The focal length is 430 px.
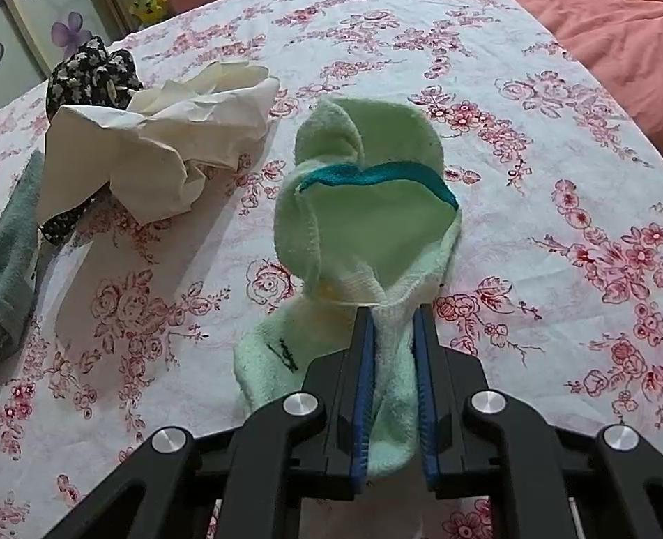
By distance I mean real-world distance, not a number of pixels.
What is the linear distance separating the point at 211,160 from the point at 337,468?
0.458 feet

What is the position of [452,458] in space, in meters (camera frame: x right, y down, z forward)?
(0.020, 0.034, 0.069)

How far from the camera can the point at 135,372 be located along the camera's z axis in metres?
0.148

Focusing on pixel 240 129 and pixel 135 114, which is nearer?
pixel 135 114

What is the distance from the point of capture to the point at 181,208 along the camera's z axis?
0.172 meters

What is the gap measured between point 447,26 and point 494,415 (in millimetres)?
238

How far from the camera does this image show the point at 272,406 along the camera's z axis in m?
0.082

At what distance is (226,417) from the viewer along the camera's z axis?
5.15 inches

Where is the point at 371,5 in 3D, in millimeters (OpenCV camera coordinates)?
(23, -187, 266)

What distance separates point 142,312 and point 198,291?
0.027 m

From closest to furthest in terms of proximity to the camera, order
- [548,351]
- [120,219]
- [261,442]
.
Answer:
1. [261,442]
2. [548,351]
3. [120,219]

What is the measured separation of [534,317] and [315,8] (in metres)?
0.278

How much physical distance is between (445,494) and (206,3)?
213.3 cm

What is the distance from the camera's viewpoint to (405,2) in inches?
10.16

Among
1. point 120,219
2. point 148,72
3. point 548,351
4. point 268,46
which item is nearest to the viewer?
point 548,351

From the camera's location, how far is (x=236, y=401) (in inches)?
5.23

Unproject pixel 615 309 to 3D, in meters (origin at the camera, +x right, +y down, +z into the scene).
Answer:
(0.088, 0.015, 0.114)

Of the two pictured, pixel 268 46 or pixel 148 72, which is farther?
pixel 148 72

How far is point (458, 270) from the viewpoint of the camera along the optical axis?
138 mm

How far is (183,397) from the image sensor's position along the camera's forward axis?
0.454ft

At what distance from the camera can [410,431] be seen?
0.334ft

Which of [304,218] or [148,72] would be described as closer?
[304,218]
